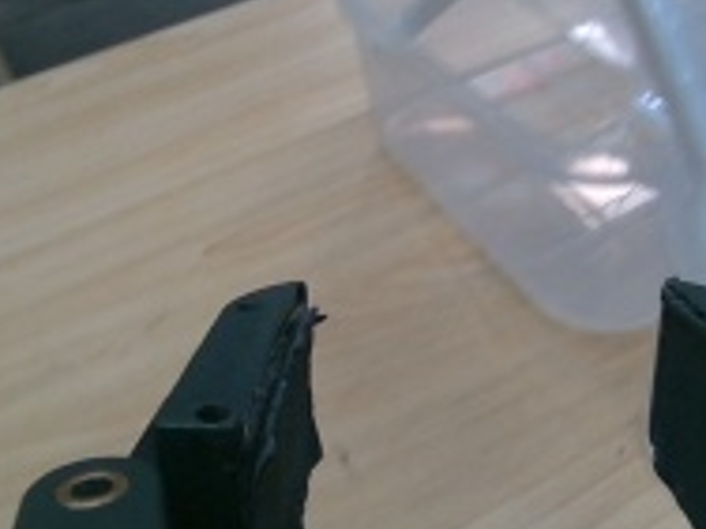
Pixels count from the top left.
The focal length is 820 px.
Which is farther away in this picture, the surface at (527, 309) or the surface at (621, 99)? Tell me briefly.
I think the surface at (621, 99).
please estimate depth for the surface at (103, 290)
Tell me briefly.
Approximately 0.340 metres.
Is it the case that the surface at (167, 223) is closer to the camera than the surface at (662, 418)? (yes/no)
No
How distant is the surface at (527, 309) from the surface at (621, 99)? Tell me briefly.
Around 0.136 metres.
How far back from the lens is the surface at (170, 332)? Tell me briefly.
Depth: 0.320 metres.
